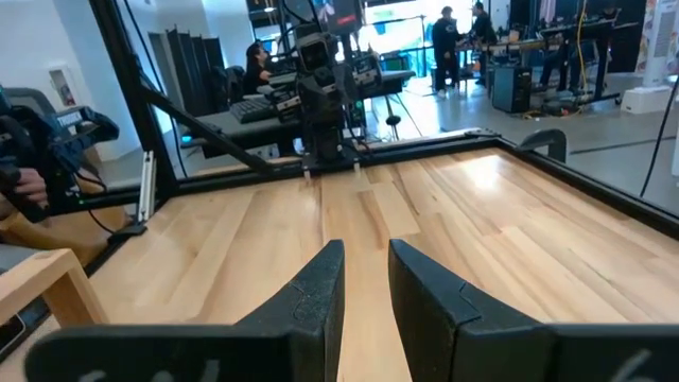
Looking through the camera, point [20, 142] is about 64.1 centimetres away.
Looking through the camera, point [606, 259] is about 35.5 centimetres away.
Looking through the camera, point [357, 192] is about 61.7 centimetres away.
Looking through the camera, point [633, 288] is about 31.2 centimetres away.
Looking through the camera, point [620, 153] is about 280.4 centimetres away.
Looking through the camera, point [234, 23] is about 461.2 centimetres away.
